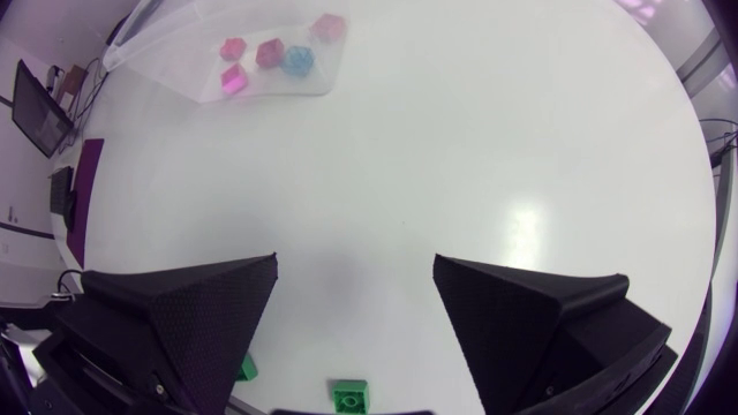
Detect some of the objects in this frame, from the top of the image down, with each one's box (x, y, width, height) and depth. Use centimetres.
1. clear plastic container: [103, 0, 246, 103], 17.3 cm
2. pink block: [220, 38, 27, 23], 19.7 cm
3. pink block: [256, 38, 29, 30], 20.9 cm
4. blue block: [280, 46, 34, 31], 21.9 cm
5. pink block: [221, 63, 27, 32], 26.5 cm
6. green toy brick: [236, 354, 22, 28], 22.2 cm
7. green toy brick: [332, 380, 37, 35], 19.5 cm

